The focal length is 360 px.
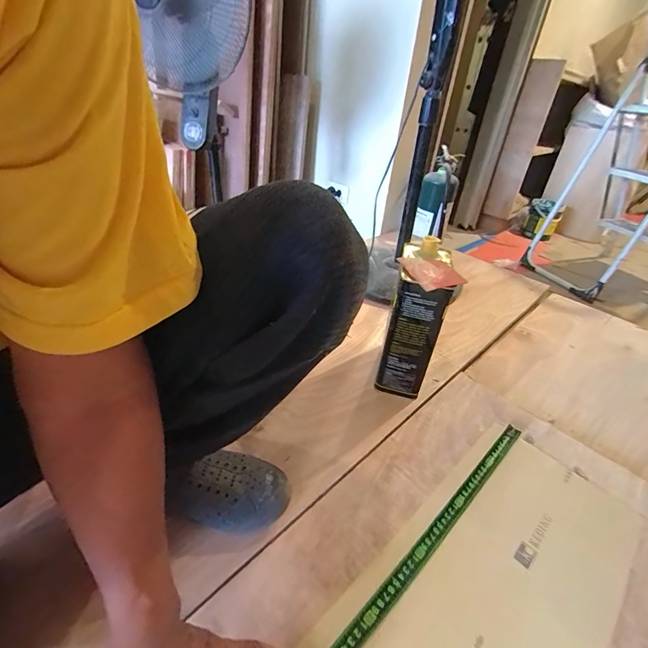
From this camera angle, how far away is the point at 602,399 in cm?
75.7

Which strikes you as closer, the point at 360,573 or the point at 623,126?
the point at 360,573

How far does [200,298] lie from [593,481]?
0.654m

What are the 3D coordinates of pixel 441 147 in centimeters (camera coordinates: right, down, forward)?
(44.2, -66.2, 134.8)

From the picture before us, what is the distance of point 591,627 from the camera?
1.333 feet

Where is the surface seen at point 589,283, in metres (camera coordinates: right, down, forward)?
(1.268, -0.194, 1.718)

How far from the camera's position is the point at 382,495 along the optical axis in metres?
0.523

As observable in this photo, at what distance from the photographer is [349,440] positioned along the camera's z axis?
1.994 feet

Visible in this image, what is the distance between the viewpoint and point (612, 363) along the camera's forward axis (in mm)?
869

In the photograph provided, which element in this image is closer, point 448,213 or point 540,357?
point 540,357

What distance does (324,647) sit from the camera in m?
0.372

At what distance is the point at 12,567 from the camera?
422 millimetres

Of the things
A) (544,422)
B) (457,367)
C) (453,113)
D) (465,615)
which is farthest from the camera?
(453,113)

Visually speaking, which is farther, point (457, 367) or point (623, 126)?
point (623, 126)

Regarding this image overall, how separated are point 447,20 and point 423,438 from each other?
2.639ft

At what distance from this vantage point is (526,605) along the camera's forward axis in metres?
0.421

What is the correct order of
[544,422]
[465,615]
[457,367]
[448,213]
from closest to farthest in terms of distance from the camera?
[465,615] < [544,422] < [457,367] < [448,213]

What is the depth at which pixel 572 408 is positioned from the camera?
72.6 cm

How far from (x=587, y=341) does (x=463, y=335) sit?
33.7 cm

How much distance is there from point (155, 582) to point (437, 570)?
0.335 m

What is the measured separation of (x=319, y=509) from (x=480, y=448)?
0.286 m

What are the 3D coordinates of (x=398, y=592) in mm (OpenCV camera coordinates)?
(87, 314, 420)

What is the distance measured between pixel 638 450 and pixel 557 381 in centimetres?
18.4
